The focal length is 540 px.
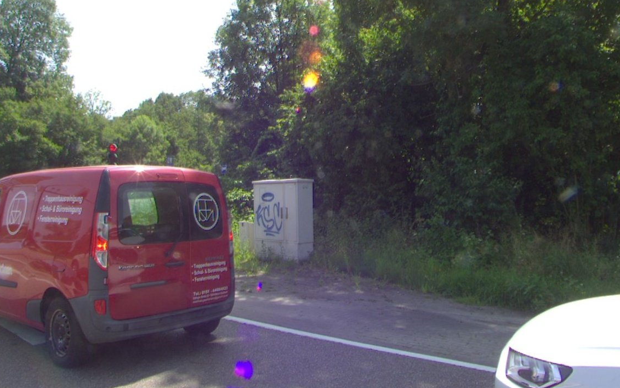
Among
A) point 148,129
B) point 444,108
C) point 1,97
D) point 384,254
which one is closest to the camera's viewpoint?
point 384,254

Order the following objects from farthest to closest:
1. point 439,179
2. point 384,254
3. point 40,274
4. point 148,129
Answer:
1. point 148,129
2. point 439,179
3. point 384,254
4. point 40,274

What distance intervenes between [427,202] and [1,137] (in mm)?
46951

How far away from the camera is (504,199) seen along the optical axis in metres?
11.0

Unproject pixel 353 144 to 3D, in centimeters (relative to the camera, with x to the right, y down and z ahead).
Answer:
(101, -112, 1280)

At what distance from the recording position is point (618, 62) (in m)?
11.5

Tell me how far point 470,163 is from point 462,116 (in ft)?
3.26

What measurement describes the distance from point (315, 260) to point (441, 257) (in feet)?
7.57

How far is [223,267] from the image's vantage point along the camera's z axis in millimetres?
5451

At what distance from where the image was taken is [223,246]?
545 cm

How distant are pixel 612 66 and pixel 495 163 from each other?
2697 mm

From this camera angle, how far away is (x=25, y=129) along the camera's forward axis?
4887cm

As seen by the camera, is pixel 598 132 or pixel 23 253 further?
pixel 598 132

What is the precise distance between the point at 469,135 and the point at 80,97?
55855 millimetres

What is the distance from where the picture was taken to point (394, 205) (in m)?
12.9

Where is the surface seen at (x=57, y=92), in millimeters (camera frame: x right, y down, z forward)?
(-29621, -11453, 61223)

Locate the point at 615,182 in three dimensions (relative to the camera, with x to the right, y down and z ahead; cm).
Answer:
(684, -25, 1259)

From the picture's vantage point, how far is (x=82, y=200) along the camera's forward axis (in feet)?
15.3

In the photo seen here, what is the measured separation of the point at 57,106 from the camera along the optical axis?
56943 millimetres

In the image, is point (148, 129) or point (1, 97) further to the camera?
point (148, 129)

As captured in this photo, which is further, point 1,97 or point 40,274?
point 1,97

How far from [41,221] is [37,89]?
2424 inches

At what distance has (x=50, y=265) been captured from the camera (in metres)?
4.70
